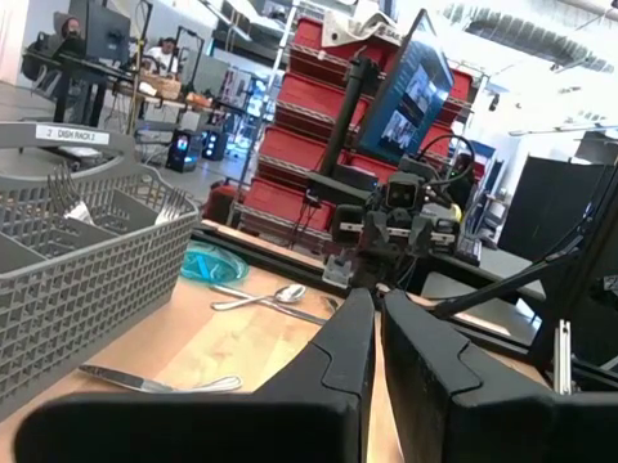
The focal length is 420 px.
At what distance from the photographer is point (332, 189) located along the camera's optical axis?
1288 millimetres

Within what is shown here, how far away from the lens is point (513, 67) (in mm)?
4458

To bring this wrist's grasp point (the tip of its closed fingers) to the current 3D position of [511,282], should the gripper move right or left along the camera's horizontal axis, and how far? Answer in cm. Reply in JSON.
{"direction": "right", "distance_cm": 35.7}

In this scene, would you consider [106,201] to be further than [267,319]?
No

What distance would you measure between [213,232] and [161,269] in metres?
0.356

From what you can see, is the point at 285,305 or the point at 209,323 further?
the point at 285,305

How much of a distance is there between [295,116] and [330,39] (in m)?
0.486

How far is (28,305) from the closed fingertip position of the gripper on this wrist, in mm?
299

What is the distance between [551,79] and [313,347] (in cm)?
534.9

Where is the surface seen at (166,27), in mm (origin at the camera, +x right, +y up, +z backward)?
(-1599, 2307, -4836)

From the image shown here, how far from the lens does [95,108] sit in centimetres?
395.2

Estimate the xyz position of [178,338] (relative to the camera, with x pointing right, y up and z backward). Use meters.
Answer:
(-0.151, -0.126, -0.496)

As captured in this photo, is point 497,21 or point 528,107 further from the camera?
point 528,107

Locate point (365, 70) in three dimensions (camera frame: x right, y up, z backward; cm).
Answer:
(17.8, 50.9, -130.7)

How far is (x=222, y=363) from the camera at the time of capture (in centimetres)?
47.5

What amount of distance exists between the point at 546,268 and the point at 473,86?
208.6cm

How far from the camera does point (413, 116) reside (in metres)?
1.492

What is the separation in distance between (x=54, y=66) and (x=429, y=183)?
3.902 meters

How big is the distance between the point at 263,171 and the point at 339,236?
2.125 metres

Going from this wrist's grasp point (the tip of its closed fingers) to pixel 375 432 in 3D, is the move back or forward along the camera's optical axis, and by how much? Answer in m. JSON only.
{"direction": "forward", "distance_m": 0.332}

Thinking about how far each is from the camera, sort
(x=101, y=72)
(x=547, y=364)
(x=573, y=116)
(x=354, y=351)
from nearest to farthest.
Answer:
(x=354, y=351)
(x=547, y=364)
(x=101, y=72)
(x=573, y=116)

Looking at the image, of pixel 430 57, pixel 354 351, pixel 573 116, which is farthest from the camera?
pixel 573 116

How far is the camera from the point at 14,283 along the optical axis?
285mm

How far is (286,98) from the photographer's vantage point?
255.1 cm

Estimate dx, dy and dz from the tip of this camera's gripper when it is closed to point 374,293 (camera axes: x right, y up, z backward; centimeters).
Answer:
(10.6, -9.9, -67.8)

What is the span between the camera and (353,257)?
0.808m

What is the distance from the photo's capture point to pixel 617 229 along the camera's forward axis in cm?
68.4
